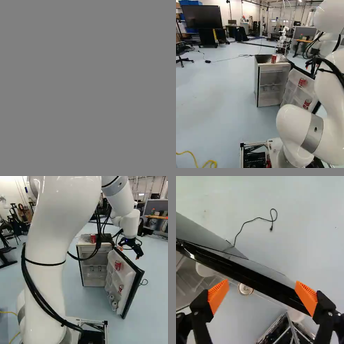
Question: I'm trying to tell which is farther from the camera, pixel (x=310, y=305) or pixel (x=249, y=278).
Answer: pixel (x=249, y=278)

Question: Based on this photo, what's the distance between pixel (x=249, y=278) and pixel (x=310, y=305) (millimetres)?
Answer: 141

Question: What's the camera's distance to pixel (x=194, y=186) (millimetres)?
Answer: 1272

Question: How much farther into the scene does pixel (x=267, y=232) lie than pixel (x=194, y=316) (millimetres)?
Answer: 945

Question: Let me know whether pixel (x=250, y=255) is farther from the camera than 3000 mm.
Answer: no

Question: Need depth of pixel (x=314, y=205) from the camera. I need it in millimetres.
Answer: 1000

